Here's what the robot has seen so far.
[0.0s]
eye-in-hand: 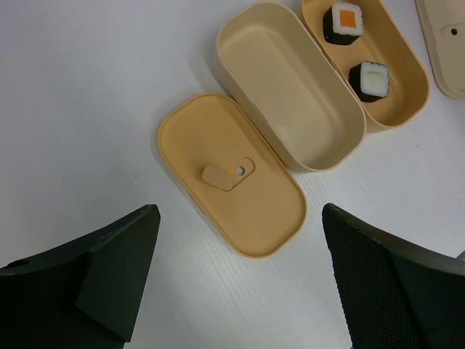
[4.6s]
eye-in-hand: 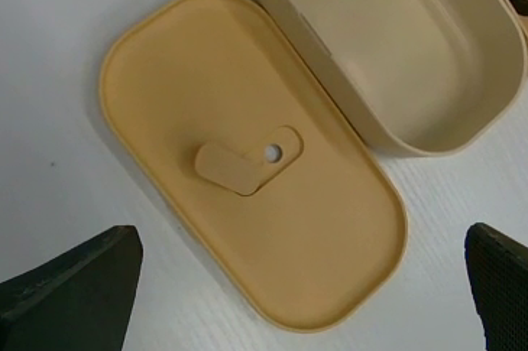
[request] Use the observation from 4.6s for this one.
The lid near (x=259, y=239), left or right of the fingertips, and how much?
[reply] left 2.0 cm
